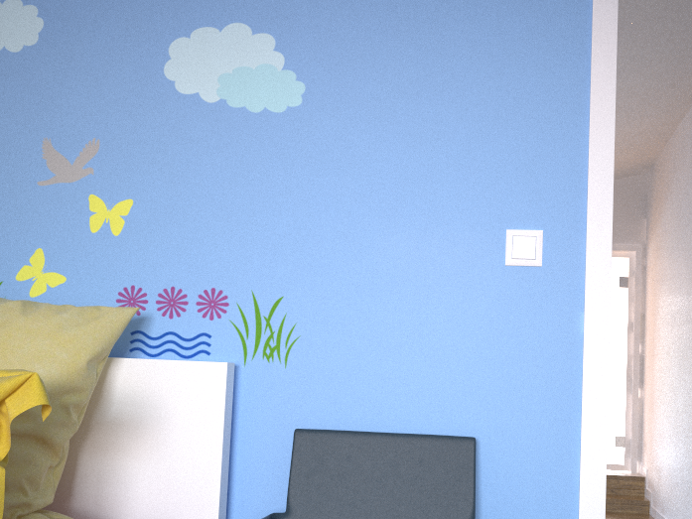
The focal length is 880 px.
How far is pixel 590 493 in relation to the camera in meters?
1.81

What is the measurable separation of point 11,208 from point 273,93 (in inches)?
27.0

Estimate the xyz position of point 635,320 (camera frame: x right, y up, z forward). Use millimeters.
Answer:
(2713, -564, 8069)

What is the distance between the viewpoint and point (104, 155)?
2.13 metres

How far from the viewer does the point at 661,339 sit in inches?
279

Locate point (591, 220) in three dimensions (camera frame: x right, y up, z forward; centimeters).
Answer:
(53, 8, 189)

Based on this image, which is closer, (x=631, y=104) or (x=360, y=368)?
(x=360, y=368)

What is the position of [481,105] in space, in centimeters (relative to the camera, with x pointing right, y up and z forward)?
(30, 34, 198)

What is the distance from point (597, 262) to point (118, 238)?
110cm

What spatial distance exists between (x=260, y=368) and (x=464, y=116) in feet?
2.39

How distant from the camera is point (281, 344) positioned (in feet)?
6.53

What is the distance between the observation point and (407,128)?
2.00 metres

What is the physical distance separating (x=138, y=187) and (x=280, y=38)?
0.48 m

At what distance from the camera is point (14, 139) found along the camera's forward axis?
2.18 metres

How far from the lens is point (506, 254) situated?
1.92 m

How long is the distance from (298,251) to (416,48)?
0.54m

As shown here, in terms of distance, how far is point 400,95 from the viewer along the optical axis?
2.02 meters

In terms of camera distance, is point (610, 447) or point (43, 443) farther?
point (610, 447)

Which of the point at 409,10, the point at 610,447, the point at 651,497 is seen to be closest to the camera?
the point at 409,10

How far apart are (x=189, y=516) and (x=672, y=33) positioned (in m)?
4.02

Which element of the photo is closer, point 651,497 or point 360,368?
point 360,368

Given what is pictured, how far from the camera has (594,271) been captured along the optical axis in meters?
1.87

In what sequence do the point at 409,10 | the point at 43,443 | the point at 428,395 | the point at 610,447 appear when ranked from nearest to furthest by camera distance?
the point at 43,443 → the point at 428,395 → the point at 409,10 → the point at 610,447
